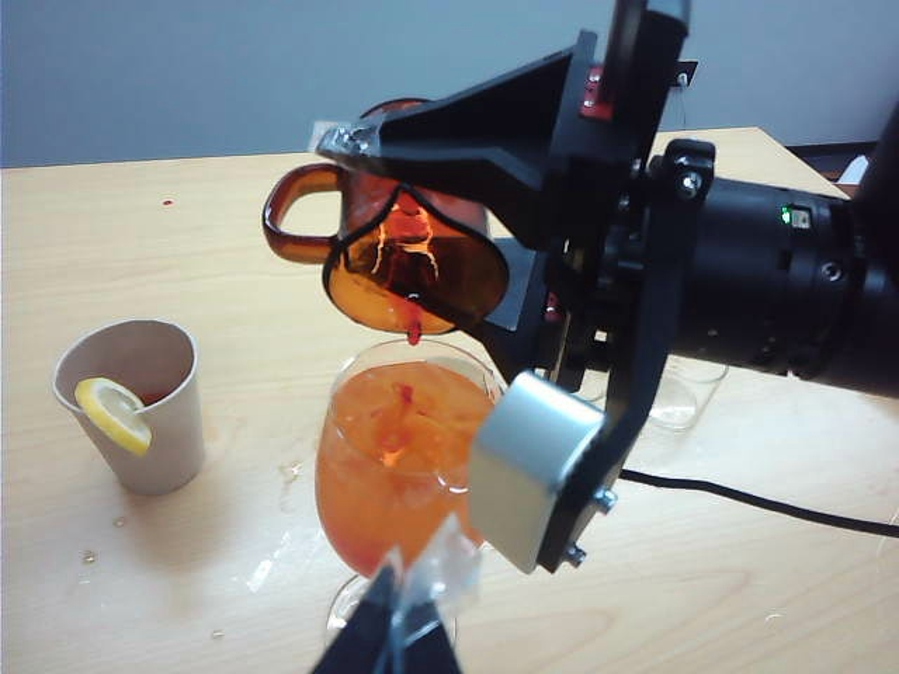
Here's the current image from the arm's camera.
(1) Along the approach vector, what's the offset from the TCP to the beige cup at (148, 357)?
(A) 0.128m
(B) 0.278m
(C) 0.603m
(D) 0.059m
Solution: B
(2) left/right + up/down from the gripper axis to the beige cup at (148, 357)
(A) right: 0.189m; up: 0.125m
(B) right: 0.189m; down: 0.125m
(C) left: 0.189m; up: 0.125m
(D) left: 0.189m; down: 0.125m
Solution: D
